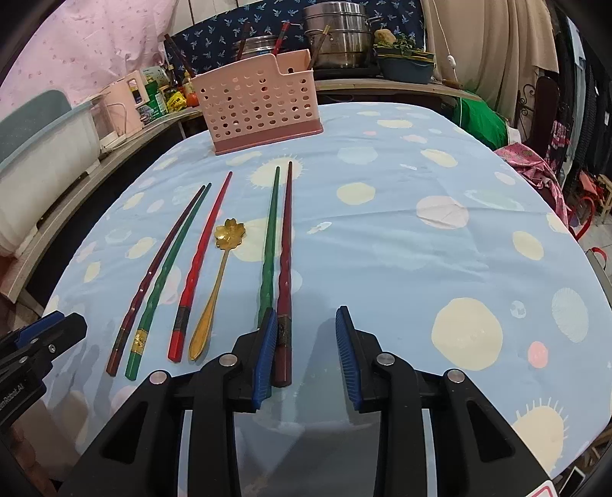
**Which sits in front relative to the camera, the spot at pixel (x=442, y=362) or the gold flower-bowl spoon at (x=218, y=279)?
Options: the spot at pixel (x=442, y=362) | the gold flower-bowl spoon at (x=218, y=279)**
the spot at pixel (x=442, y=362)

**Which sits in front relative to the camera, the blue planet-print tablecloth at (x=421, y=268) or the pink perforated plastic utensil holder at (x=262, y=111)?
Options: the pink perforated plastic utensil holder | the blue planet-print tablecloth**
the blue planet-print tablecloth

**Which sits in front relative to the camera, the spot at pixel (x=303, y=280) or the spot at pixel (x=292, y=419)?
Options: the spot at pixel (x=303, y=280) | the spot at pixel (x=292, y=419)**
the spot at pixel (x=292, y=419)

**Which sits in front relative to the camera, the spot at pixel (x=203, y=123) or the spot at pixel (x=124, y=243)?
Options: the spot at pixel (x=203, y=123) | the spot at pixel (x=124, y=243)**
the spot at pixel (x=124, y=243)

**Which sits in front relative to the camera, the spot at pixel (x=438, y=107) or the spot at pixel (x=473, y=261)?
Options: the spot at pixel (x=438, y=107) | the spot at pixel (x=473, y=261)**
the spot at pixel (x=473, y=261)

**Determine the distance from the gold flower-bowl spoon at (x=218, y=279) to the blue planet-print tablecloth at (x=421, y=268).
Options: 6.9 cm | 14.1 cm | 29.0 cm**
14.1 cm

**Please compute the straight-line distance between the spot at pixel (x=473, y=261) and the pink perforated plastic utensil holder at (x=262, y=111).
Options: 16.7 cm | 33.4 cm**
33.4 cm

